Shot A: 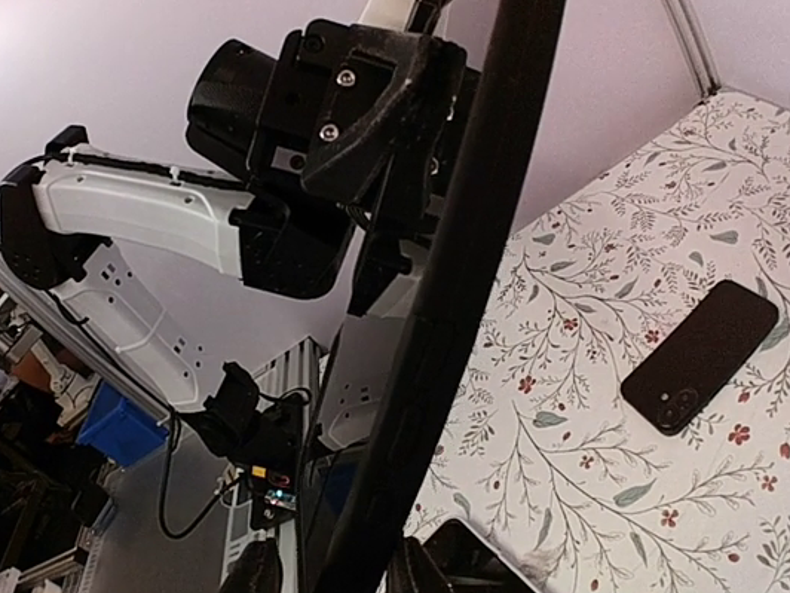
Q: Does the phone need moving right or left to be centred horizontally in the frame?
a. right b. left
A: b
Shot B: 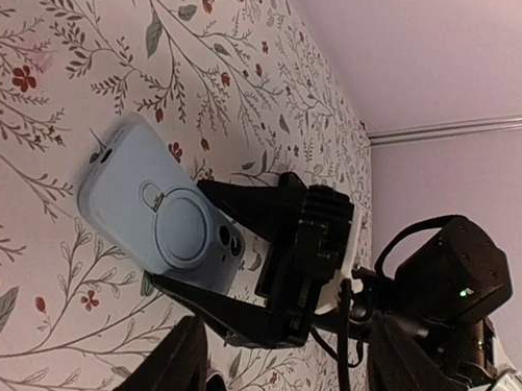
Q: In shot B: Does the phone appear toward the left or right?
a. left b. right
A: a
